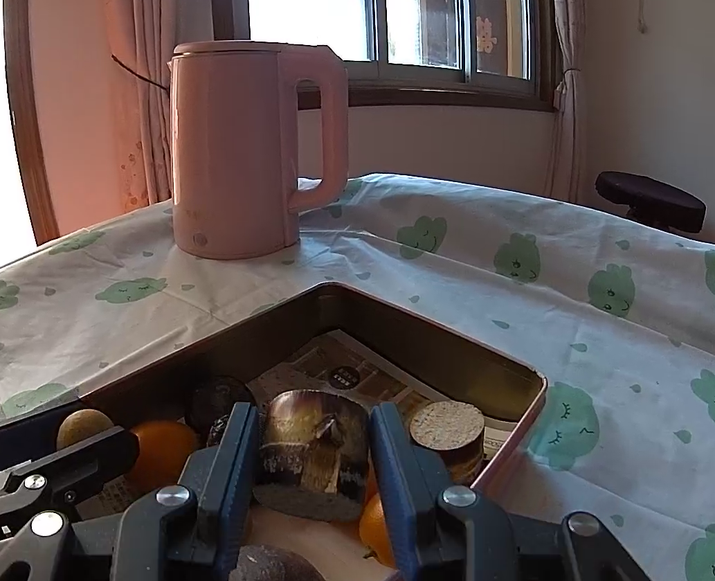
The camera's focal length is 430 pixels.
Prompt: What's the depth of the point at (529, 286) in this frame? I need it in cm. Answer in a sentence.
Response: The z-distance from the camera to the point at (529, 286) is 35.2 centimetres.

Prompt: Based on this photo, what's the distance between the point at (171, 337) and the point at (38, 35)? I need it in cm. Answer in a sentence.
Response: The distance from the point at (171, 337) to the point at (38, 35) is 95.1 centimetres.

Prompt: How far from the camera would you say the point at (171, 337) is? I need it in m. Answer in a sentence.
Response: In this image, the depth of the point at (171, 337) is roughly 0.284 metres.

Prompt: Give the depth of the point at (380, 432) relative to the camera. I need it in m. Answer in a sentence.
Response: The point at (380, 432) lies at roughly 0.104 metres from the camera.

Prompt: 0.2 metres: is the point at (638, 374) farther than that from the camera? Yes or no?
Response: yes

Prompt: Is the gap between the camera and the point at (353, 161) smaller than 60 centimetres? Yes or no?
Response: no

